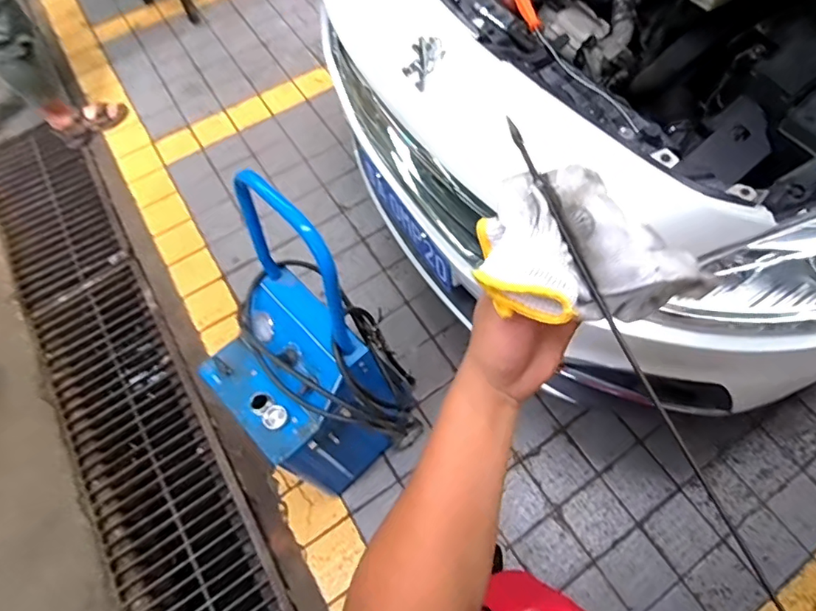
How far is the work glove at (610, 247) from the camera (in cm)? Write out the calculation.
Endpoints: (473, 278), (715, 278)
Actual size ≈ 17.8 cm
Apparent size = 715 − 473 = 242 px
Focal length ≈ 530 px
Depth = focal length × actual size / apparent size = 530 × 17.8 / 242 = 39.0 cm
